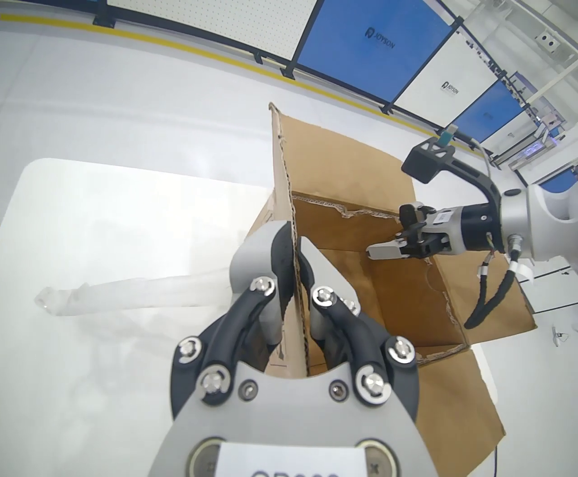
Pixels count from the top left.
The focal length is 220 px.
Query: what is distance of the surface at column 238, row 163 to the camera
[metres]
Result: Its depth is about 1.319 metres.
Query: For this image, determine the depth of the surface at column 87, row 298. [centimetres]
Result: Approximately 27.5 centimetres.
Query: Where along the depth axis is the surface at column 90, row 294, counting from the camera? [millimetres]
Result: 279 millimetres or so.
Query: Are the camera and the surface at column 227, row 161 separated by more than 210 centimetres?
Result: no
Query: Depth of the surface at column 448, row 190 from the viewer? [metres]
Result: I'd say 2.640 metres.
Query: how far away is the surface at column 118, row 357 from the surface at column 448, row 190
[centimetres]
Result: About 329.1 centimetres.
